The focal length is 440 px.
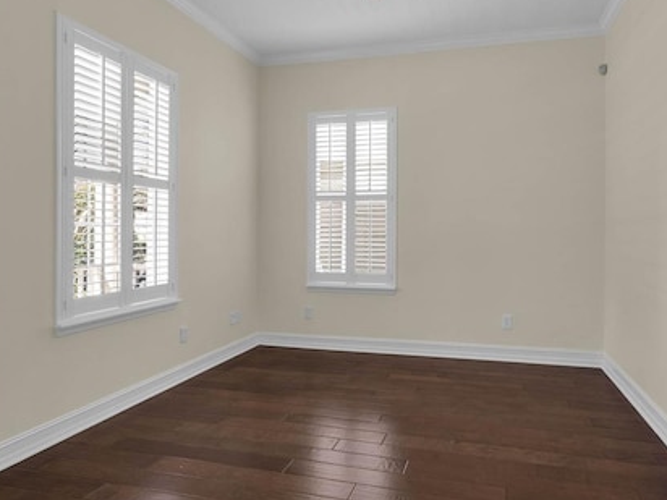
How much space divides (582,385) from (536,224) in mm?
1396

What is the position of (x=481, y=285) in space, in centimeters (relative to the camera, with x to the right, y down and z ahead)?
(139, 33, 398)

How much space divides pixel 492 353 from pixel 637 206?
1836mm

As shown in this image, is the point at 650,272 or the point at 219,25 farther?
the point at 219,25

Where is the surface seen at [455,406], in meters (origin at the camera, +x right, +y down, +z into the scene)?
(0.84, 1.06, 2.97)

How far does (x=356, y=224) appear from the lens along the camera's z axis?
4398mm

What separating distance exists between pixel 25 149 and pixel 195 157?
1.39m

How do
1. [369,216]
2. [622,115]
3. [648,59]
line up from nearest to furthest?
[648,59] → [622,115] → [369,216]

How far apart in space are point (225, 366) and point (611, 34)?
4314 millimetres

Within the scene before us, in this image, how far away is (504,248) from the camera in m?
3.89

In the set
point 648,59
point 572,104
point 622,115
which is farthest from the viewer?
point 572,104

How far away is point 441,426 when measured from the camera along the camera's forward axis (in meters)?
2.69

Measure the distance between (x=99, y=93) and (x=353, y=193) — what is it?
7.24 ft

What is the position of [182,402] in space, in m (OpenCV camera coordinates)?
(-1.02, 1.05, 3.34)

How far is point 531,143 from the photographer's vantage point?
12.3 ft

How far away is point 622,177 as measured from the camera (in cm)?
305

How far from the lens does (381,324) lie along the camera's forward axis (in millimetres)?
4342

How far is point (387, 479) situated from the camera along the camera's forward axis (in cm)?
216

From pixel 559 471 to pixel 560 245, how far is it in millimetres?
2161

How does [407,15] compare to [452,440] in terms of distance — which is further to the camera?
[407,15]

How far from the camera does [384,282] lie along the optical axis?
433cm

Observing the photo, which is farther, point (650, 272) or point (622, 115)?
point (622, 115)

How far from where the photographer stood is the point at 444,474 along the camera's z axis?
7.09 feet
